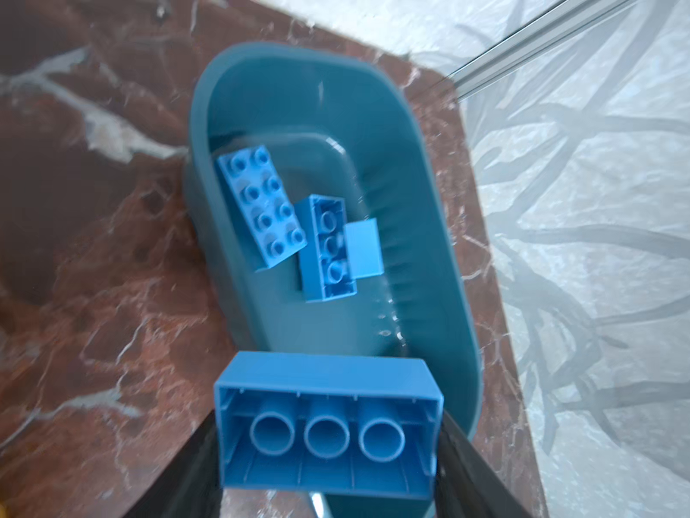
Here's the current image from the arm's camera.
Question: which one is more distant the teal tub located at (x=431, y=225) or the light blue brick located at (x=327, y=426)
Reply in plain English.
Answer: The teal tub is farther.

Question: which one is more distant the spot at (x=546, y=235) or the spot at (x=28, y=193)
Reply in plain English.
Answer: The spot at (x=546, y=235) is farther.

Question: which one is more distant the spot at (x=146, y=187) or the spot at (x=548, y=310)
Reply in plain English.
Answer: The spot at (x=548, y=310) is farther.

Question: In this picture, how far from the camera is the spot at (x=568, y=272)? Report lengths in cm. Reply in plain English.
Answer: Roughly 43.4 centimetres.

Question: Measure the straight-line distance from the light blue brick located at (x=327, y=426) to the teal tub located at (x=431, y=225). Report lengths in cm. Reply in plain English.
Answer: That's roughly 16.2 centimetres.

